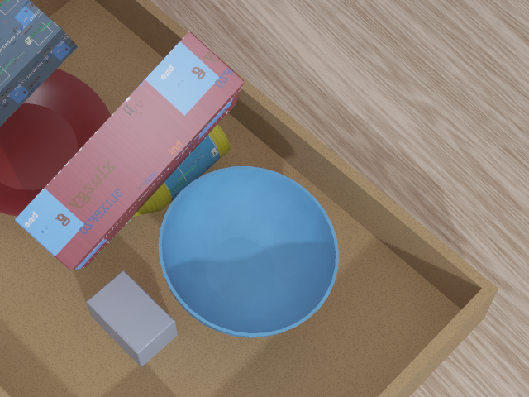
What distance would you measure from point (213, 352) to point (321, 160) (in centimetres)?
22.0

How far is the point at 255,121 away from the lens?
1.218 metres

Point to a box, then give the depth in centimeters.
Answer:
[132, 154], 99.8 centimeters

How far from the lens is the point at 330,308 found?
115.2cm

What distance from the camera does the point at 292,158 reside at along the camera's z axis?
121.1 cm

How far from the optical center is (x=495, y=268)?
3.858 ft

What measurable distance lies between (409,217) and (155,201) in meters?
0.255

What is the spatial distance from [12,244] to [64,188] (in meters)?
0.216

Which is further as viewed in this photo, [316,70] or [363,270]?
[316,70]

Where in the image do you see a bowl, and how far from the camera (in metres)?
(248, 251), 1.135 metres

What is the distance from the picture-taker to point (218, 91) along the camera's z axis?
100.6 centimetres

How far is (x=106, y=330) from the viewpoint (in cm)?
113.3

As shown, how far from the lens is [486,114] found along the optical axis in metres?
1.261

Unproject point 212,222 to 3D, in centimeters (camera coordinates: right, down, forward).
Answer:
(-5.1, 2.3, 113.2)

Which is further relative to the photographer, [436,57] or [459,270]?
[436,57]

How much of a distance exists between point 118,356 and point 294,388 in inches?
6.89

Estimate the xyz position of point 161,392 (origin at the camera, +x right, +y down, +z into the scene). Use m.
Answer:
(-0.099, 0.187, 1.111)

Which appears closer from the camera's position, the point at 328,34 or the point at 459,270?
the point at 459,270

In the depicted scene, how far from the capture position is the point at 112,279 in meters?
1.121
